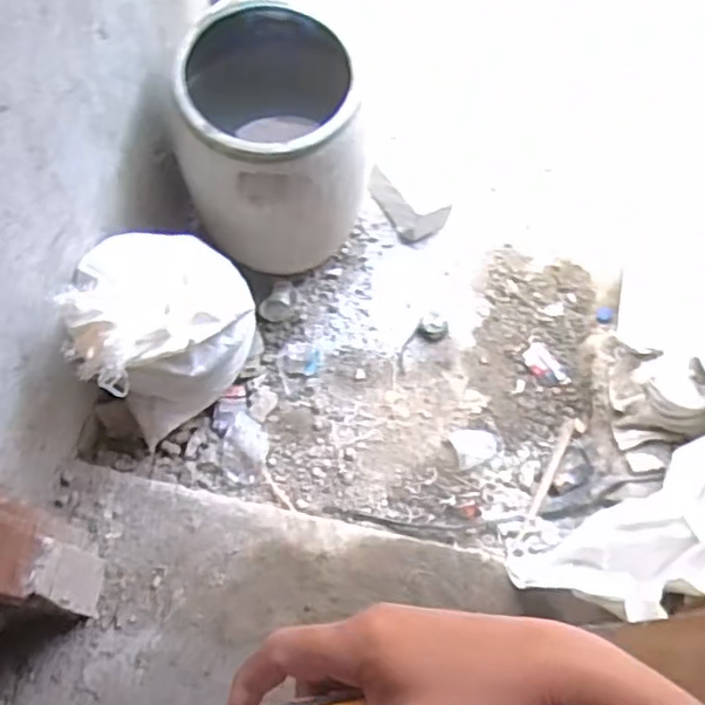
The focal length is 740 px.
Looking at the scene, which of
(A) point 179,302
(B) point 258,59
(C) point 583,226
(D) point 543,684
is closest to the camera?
(D) point 543,684

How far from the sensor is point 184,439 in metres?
1.455

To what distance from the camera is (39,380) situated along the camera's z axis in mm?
1153

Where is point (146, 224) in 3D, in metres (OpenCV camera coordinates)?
(-0.384, -0.240, 1.388)

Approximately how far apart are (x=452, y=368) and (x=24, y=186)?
89.8cm

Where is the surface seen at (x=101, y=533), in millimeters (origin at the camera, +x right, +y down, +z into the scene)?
(-443, 319, 1309)

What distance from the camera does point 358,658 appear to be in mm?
315

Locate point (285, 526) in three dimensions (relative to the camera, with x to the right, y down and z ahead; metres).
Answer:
(-0.123, 0.318, 1.357)

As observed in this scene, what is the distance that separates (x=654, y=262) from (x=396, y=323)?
544 millimetres

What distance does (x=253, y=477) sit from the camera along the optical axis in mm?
1462

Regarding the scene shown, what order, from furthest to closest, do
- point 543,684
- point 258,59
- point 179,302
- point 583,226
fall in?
1. point 583,226
2. point 258,59
3. point 179,302
4. point 543,684

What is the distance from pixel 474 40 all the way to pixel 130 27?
3.729ft

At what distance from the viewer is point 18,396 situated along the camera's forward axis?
110.6cm

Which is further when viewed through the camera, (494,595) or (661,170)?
(661,170)

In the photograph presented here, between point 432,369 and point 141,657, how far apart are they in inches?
30.58

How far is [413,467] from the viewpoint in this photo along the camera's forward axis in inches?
58.72

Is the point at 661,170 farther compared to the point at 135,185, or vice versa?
the point at 661,170

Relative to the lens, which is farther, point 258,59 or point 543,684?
point 258,59

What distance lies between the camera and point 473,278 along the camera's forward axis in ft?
5.305

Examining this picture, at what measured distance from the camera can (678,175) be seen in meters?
1.603

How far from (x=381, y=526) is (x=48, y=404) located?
2.115 feet

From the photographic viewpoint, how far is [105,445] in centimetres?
143.0

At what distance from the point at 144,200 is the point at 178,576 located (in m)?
0.683
